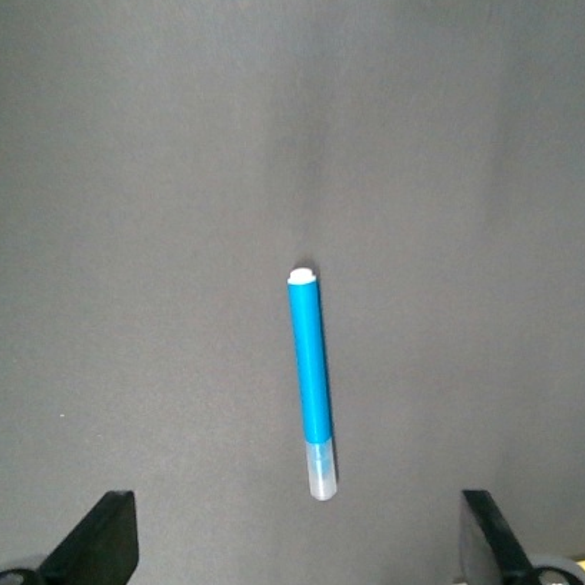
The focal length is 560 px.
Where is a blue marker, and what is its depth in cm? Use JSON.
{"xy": [302, 281], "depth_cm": 29.3}
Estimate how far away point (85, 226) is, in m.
0.292
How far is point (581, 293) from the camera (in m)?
0.313
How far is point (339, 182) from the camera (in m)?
0.294
